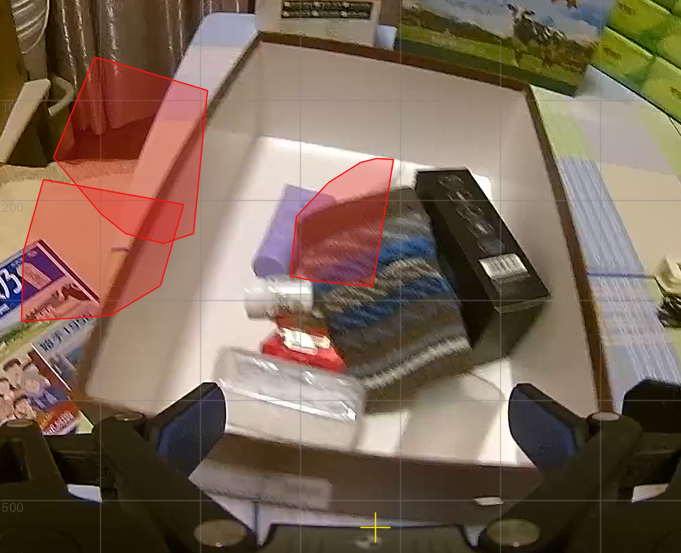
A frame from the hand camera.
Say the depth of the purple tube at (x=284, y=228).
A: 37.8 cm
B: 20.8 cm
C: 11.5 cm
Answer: A
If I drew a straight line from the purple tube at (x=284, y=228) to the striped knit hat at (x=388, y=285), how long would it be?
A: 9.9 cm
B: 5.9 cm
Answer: A
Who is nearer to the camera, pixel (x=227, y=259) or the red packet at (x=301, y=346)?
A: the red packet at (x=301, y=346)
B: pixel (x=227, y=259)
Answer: A
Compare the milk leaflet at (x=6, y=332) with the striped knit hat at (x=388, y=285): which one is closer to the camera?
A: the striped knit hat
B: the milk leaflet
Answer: A
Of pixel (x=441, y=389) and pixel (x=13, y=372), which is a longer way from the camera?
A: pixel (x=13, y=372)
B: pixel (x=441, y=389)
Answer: A
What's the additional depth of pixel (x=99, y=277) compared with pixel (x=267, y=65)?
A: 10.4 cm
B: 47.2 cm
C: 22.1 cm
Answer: C
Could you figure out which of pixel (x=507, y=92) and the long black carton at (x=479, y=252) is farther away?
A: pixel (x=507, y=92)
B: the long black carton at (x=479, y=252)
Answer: A
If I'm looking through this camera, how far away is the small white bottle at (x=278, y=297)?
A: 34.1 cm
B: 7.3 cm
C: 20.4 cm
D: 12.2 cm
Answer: A
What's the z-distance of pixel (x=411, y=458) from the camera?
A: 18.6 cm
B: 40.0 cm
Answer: A
